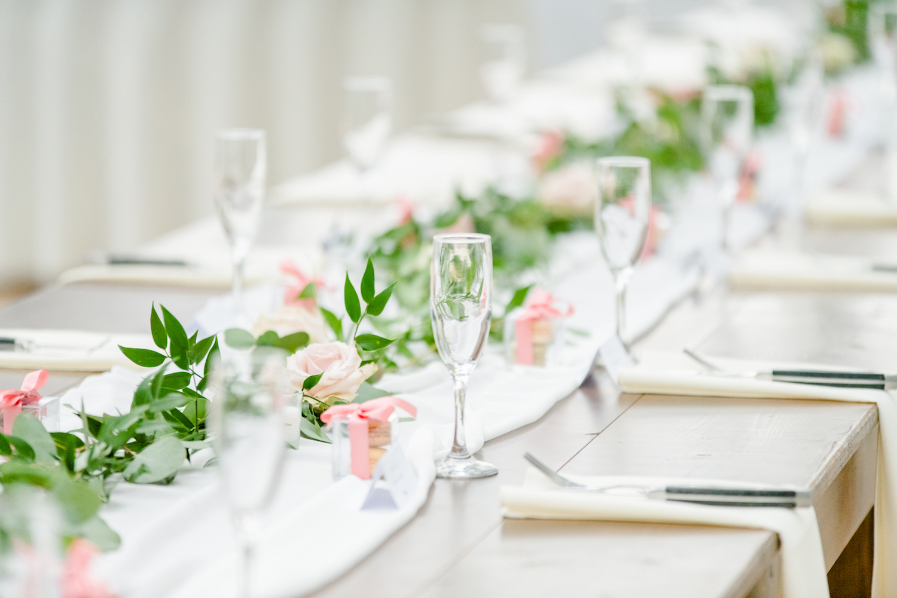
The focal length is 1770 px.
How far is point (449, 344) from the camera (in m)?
1.364
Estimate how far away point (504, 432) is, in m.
1.507
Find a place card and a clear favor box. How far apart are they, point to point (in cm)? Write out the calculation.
Place card: pixel (392, 481), depth ≈ 133.0 cm
Clear favor box: pixel (363, 452), depth ≈ 136.1 cm
Difference across the image ≈ 3.0 cm
Depth difference = 136.1 - 133.0 = 3.1 cm
Straight-line distance = √(difference across the image² + depth difference²) = √(3.0² + 3.1²) = 4.3 cm
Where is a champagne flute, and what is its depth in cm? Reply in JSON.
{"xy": [460, 329], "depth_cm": 135.9}
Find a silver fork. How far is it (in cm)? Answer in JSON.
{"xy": [692, 490], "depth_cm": 131.1}
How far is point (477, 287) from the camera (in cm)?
135.4
